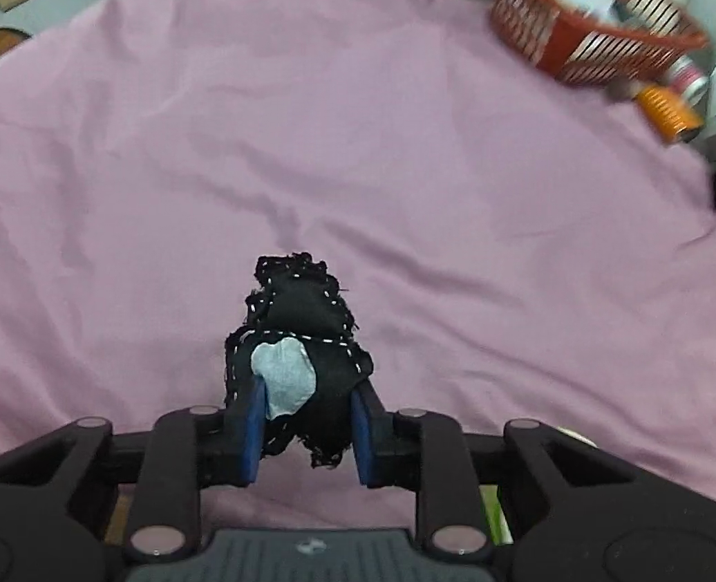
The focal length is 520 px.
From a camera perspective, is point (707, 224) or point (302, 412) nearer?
point (302, 412)

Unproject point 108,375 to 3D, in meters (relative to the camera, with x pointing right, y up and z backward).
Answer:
(-0.114, -0.040, -0.217)

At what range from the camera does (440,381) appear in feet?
0.816

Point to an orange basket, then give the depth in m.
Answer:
(578,27), 0.328 m

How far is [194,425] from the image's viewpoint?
9.6cm

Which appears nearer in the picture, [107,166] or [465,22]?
[107,166]

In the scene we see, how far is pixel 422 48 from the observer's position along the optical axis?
0.327m

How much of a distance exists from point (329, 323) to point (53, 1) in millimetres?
1212

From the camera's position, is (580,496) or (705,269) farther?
(705,269)

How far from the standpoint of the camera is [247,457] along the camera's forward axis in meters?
0.095

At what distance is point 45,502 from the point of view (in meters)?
0.060

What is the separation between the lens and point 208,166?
26.4cm

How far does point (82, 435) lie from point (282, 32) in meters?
0.308

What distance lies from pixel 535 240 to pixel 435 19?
0.187m

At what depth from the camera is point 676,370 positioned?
0.279 m

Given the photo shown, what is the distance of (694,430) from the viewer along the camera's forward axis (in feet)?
0.867

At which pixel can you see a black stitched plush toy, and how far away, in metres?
(301, 339), 0.140 metres

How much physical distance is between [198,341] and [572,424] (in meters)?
0.196

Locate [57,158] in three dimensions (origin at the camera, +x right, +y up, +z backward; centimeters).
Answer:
(-16.7, 7.4, -24.7)

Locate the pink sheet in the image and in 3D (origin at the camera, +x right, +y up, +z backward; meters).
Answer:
(315, 117), at (-0.024, 0.102, -0.290)
